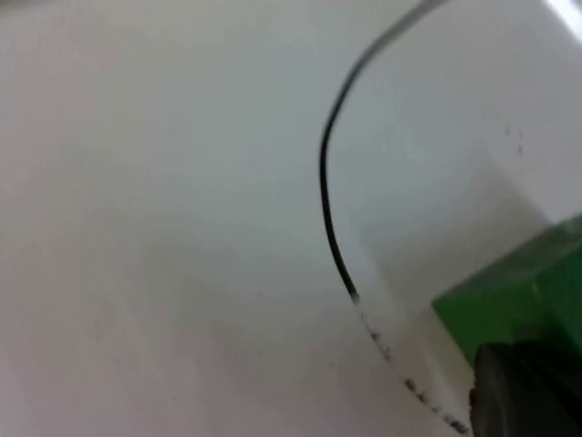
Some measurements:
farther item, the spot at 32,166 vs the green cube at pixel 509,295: the spot at 32,166
